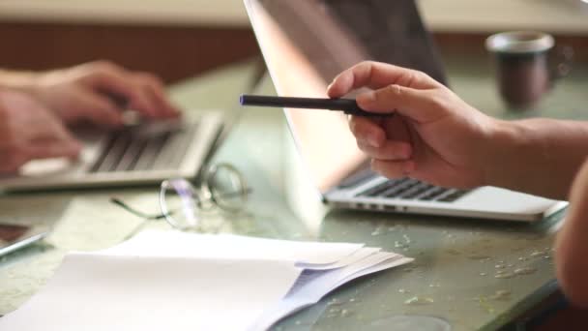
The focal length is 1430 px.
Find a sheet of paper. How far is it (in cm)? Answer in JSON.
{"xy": [233, 247], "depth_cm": 116.9}
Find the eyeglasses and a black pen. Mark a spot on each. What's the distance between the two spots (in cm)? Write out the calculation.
Eyeglasses: pixel (197, 199), depth: about 133.8 cm
Black pen: pixel (308, 104), depth: about 117.4 cm
Offset across the image: about 13.2 cm
Depth offset = 133.8 - 117.4 = 16.4 cm
Straight-line distance = sqrt(offset across the image^2 + depth offset^2) = sqrt(13.2^2 + 16.4^2) = 21.1 cm
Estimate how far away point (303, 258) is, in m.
1.12
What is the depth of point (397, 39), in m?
1.43
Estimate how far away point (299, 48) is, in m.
1.29
